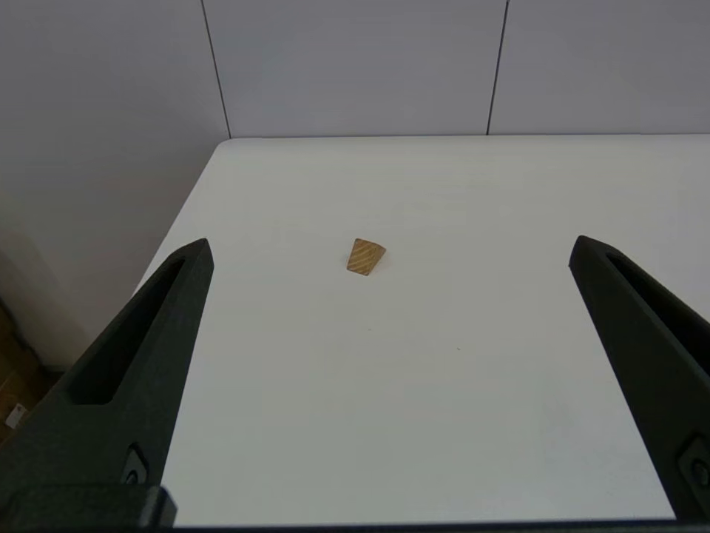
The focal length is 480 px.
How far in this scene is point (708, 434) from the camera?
0.074m

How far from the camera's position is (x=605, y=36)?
63.5 cm

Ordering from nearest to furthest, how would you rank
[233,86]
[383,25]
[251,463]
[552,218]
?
[251,463] < [552,218] < [383,25] < [233,86]

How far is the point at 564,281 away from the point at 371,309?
0.198m

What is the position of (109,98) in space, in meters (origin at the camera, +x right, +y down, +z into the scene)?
(-0.365, -0.250, 0.714)

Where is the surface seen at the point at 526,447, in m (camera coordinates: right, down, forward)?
(0.124, 0.131, 0.339)

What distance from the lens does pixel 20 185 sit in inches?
32.24

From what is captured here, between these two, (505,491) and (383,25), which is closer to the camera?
(505,491)

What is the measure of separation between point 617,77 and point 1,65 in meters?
0.878

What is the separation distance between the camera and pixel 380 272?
49.3cm

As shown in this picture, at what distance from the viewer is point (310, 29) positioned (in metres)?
0.644

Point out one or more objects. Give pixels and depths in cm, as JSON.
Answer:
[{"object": "wedge", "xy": [366, 256], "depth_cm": 49.1}]

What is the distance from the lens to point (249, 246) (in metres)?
0.534

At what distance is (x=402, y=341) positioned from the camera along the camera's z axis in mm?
420

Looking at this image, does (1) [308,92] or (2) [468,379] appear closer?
(2) [468,379]

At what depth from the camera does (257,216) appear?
0.578m

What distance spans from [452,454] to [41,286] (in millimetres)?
1055

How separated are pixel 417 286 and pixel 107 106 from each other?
0.563 m
